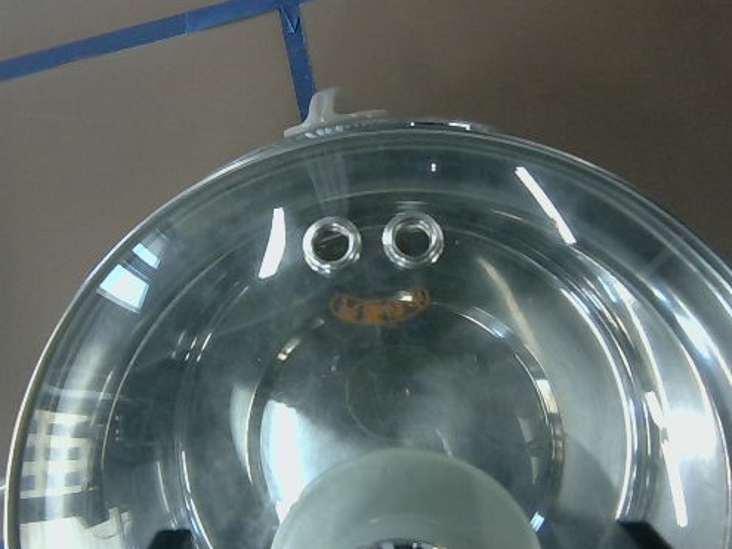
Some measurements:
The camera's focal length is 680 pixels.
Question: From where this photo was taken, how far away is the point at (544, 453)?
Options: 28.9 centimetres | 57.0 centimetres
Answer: 28.9 centimetres

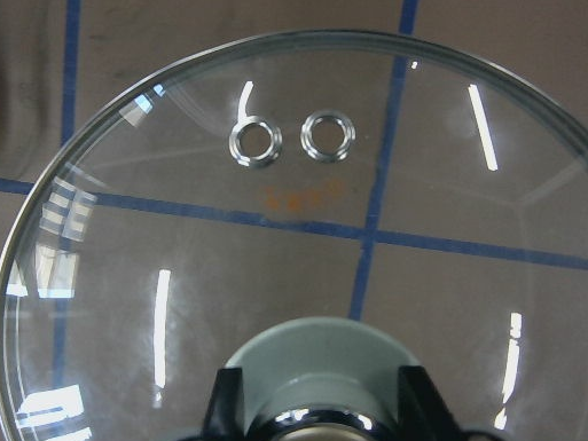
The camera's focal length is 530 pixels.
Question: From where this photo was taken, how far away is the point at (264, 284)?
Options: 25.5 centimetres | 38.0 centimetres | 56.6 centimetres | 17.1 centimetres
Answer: 38.0 centimetres

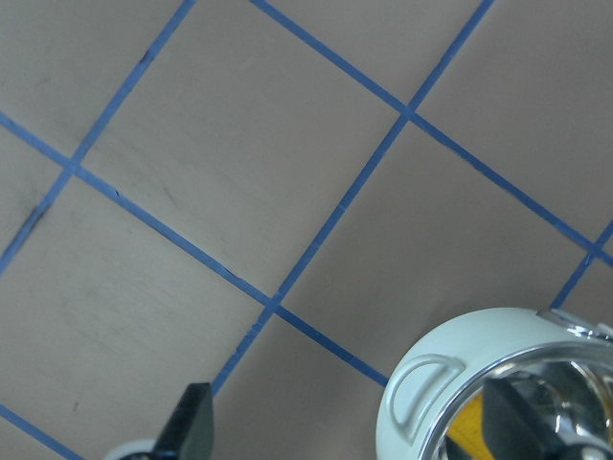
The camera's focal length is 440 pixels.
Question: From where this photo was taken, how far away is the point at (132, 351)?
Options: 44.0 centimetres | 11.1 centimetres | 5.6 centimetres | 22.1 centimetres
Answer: 44.0 centimetres

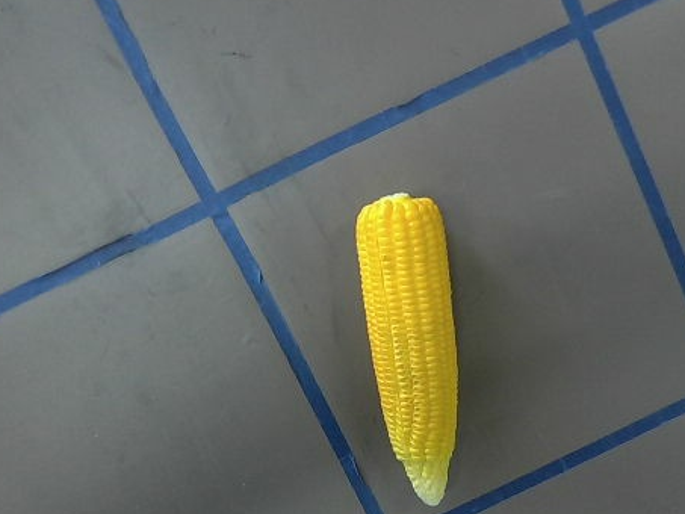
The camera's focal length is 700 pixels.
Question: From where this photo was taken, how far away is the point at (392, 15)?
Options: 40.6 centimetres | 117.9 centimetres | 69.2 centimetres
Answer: 40.6 centimetres

